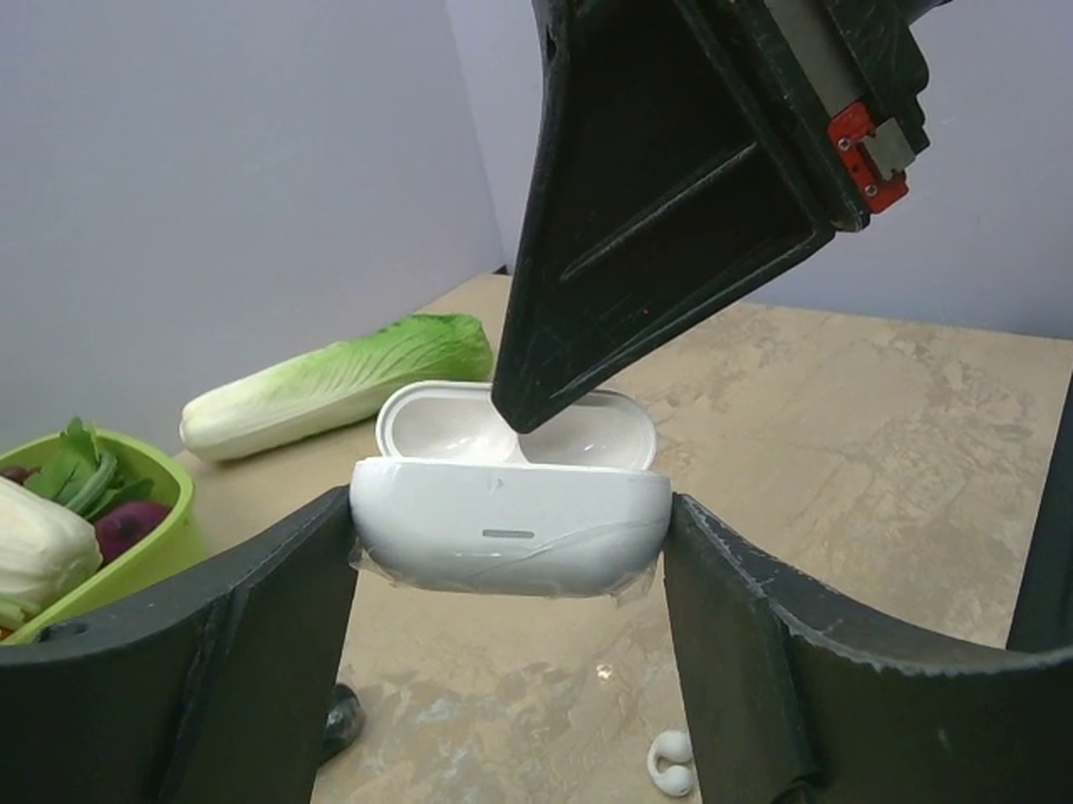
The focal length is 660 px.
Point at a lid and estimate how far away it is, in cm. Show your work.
Pixel: (430, 419)
Opposite edges: (378, 417), (654, 434)
Span in the image = sqrt((654 - 378)**2 + (434 - 417)**2) = 277 px
Physical span ~ 7.1 cm
Distance from the camera = focal length * physical span / span in the image = 660 * 7.1 / 277 = 16.9 cm
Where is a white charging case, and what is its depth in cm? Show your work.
Pixel: (471, 506)
Opposite edges: (353, 481), (671, 498)
Span in the image = sqrt((671 - 353)**2 + (498 - 481)**2) = 318 px
Physical span ~ 6.4 cm
Distance from the camera = focal length * physical span / span in the image = 660 * 6.4 / 318 = 13.3 cm
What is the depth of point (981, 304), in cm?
61.2
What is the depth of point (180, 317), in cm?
64.8
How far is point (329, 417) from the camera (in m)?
0.621
